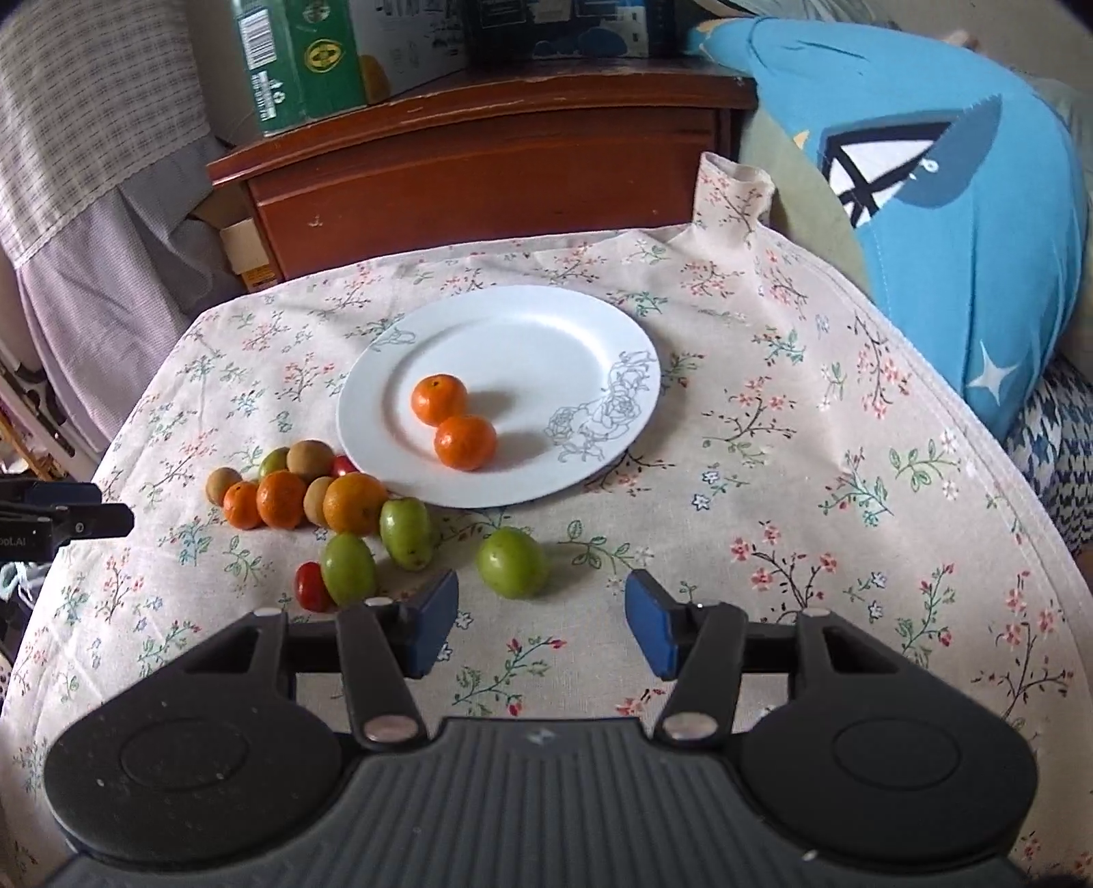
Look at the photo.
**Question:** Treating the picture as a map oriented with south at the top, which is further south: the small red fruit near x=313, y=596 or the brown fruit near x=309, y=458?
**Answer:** the brown fruit

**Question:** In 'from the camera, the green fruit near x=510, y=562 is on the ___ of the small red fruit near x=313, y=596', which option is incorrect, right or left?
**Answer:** left

